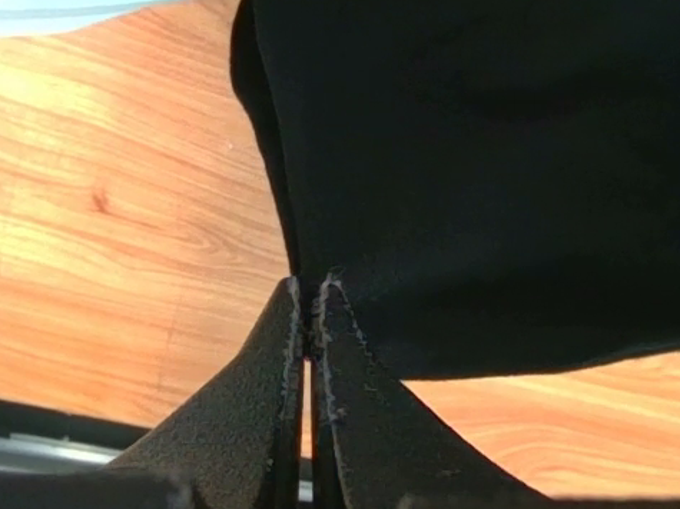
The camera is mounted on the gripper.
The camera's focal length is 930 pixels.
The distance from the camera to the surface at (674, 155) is 32.4 centimetres.
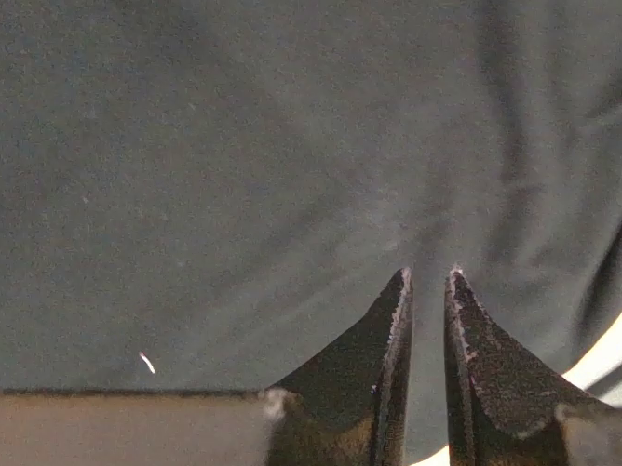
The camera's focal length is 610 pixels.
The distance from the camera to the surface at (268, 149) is 19.5 centimetres.
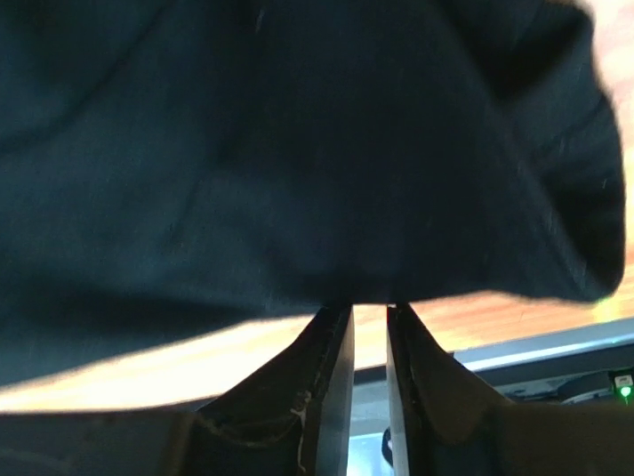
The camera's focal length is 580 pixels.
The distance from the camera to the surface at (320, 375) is 9.6 centimetres.
